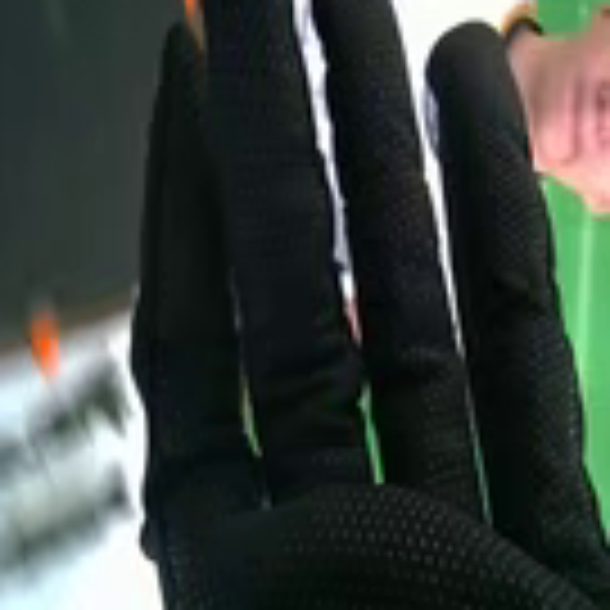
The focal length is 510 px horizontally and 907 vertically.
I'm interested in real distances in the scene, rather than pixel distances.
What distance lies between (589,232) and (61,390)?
119.0 cm

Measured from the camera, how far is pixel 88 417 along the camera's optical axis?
0.276m

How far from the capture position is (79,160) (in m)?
0.262

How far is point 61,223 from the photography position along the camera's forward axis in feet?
0.832

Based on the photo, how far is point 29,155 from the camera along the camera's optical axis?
23.5 centimetres

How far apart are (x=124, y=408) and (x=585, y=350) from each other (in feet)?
3.752

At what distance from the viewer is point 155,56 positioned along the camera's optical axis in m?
0.312

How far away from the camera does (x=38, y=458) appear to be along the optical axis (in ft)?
0.813

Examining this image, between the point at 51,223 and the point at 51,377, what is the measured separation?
0.039 meters

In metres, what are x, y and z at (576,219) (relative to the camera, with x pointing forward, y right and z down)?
(1.144, 0.654, -0.116)

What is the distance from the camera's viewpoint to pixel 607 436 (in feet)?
3.718

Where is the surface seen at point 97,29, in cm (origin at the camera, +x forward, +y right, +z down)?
(26.8, -10.1, -7.7)

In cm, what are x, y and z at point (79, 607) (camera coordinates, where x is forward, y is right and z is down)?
(27.7, -10.9, 8.4)

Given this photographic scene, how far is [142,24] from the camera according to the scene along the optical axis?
11.81 inches

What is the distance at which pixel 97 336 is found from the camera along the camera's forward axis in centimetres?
27.9
